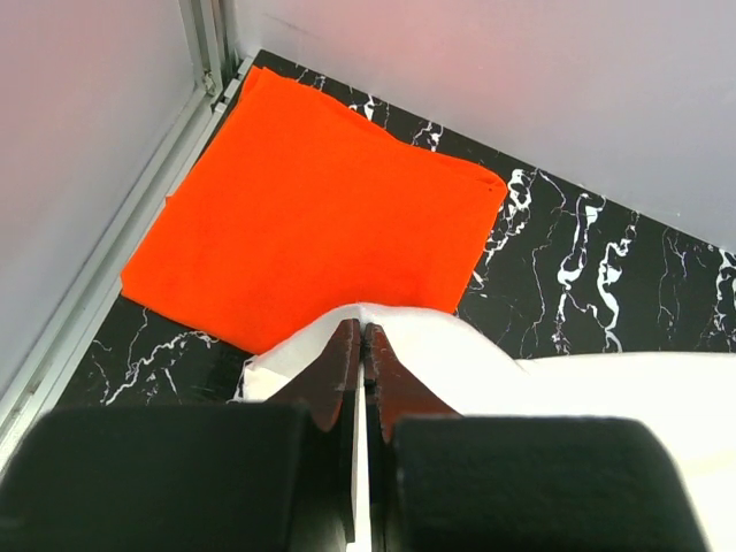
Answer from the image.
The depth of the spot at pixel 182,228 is 32.1 cm.
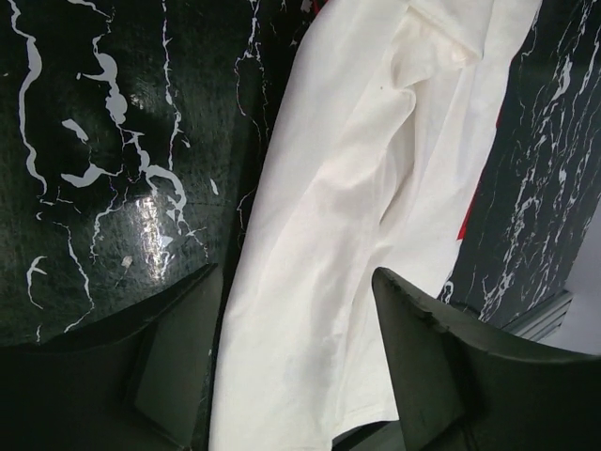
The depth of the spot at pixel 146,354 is 7.9 cm.
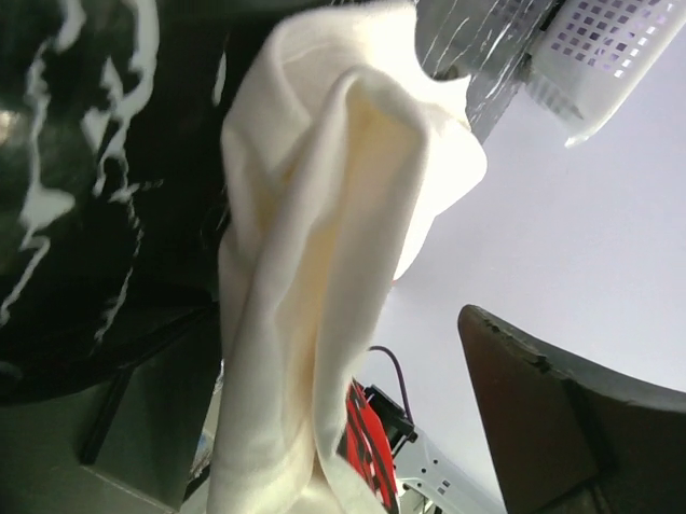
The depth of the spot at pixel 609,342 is 71.3 cm.
